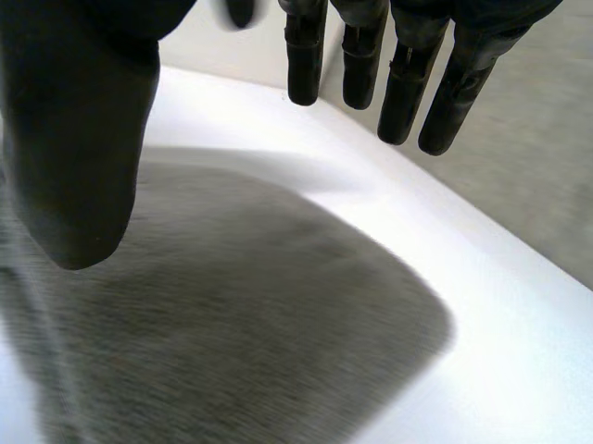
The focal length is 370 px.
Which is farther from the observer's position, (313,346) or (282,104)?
(282,104)

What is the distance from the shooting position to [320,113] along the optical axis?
76.0cm

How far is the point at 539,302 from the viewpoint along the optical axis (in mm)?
448

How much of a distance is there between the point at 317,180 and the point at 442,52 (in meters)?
0.405

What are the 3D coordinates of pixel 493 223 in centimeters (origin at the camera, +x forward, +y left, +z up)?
(62.4, -34.4, -0.8)

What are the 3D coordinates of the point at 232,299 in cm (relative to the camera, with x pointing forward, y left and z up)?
(26.4, 4.4, -5.8)

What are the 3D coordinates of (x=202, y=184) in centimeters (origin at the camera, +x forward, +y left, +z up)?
(37.2, 9.2, 3.5)

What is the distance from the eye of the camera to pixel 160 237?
28.9cm

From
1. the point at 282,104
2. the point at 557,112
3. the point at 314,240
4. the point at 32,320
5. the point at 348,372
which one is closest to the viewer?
the point at 32,320

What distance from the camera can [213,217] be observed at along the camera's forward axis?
336mm

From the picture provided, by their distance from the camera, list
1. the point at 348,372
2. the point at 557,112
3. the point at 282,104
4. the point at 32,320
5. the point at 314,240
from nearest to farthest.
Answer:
the point at 32,320
the point at 348,372
the point at 314,240
the point at 557,112
the point at 282,104

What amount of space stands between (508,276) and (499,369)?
19.9cm

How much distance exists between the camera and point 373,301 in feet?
1.060

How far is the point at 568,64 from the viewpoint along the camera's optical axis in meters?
0.545

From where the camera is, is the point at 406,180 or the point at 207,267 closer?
the point at 207,267

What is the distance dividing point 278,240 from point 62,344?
0.633 feet

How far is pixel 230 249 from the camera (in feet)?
1.010

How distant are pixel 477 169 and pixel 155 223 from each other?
1.892 ft

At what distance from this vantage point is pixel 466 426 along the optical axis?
0.253 metres

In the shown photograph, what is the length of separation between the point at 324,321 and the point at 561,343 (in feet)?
0.959

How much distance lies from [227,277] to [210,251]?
0.101ft

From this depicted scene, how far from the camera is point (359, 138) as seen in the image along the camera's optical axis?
72.7 centimetres
